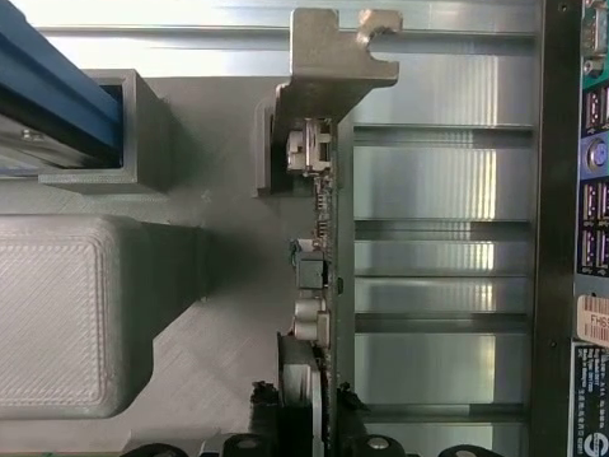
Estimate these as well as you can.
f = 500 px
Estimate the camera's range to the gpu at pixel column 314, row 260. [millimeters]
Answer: About 143 mm.
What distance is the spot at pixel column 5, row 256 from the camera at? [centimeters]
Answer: About 6 cm from the camera.
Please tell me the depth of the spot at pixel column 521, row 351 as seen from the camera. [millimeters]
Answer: About 219 mm.
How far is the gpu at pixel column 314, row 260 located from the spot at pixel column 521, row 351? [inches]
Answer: It comes to 5 in.
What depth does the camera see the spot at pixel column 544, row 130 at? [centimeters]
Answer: 20 cm from the camera.
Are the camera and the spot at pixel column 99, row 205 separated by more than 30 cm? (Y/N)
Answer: N
